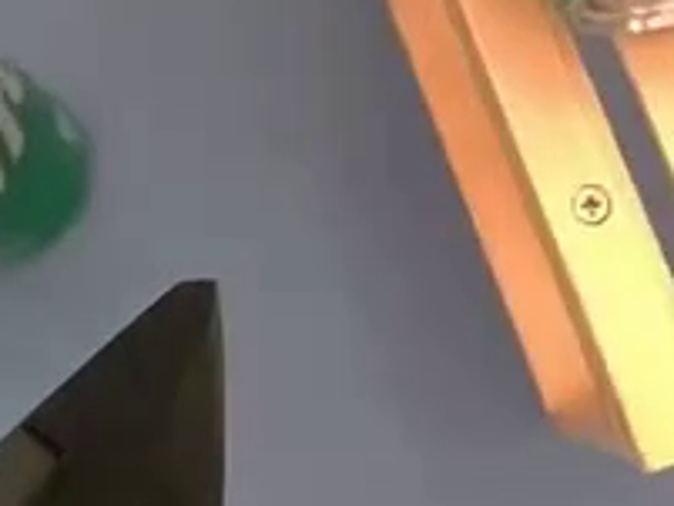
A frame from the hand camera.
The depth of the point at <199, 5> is 0.40 m.
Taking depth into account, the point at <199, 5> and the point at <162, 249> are 0.09 m apart.
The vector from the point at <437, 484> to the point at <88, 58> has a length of 0.19 m.
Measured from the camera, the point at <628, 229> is 0.22 m away.
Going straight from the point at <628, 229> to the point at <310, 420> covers 0.18 m.
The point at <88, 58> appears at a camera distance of 0.40 m.
